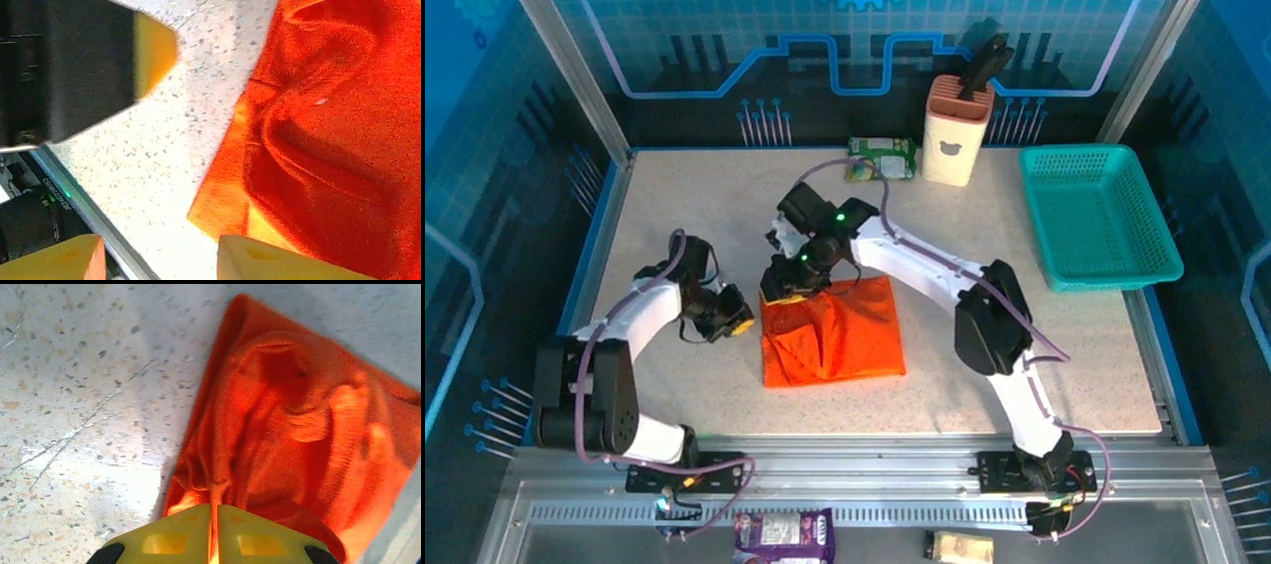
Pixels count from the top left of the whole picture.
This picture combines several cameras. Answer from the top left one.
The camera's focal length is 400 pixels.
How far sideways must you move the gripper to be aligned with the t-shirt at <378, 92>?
97 mm to the right.
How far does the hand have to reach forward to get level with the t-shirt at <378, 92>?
92 mm.
